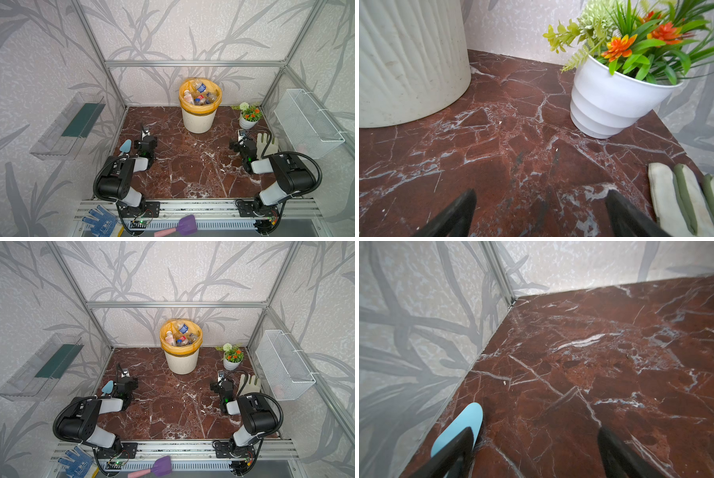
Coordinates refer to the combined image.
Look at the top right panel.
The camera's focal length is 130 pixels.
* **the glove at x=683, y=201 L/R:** right
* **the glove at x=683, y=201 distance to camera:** 17 cm
